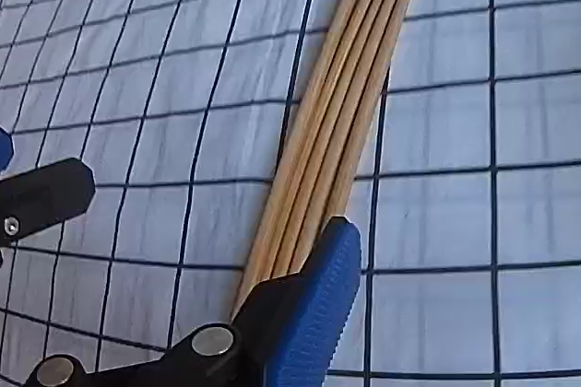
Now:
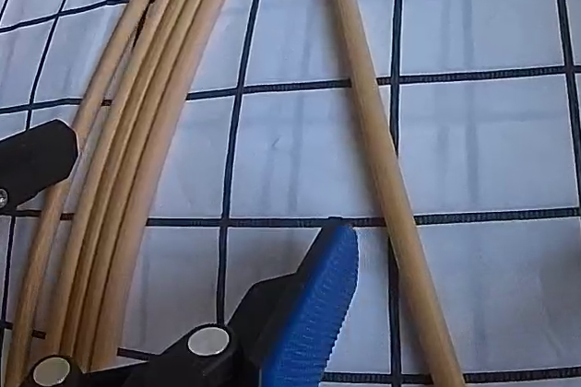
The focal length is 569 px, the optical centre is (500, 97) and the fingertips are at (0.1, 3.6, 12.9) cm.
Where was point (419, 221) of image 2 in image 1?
[501, 268]
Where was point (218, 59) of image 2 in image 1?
[366, 151]
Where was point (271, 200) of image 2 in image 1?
[405, 259]
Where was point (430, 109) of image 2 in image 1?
[521, 190]
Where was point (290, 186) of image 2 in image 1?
[420, 249]
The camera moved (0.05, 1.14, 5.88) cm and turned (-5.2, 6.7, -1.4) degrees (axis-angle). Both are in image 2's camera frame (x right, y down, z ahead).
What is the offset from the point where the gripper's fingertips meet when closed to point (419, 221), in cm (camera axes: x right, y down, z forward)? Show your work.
Match in image 1: (501, 268)
Lens distortion: too large to triangulate
Depth ≈ 12.8 cm
Right of the camera = (x − centre x) × depth ÷ focal length = (419 − 500) × 12.8 ÷ 569 = -1.8 cm
Down from the camera = (y − centre y) × depth ÷ focal length = (221 − 97) × 12.8 ÷ 569 = 2.8 cm
Offset = (right, down, depth) − fingertips = (-1.8, 2.8, 12.8) − (0.1, 3.6, 12.9) = (-1.9, -0.8, -0.1) cm
Would closing now pinch that exact spot? yes
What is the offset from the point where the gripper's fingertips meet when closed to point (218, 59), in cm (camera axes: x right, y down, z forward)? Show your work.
Match in image 1: (366, 151)
Lens distortion: too large to triangulate
Depth ≈ 14.7 cm
Right of the camera ≈ -8.0 cm
Down from the camera ≈ -1.1 cm
Offset = (right, down, depth) − fingertips = (-8.0, -1.1, 14.7) − (0.1, 3.6, 12.9) = (-8.1, -4.7, 1.8) cm
Would closing now pinch that exact spot? no
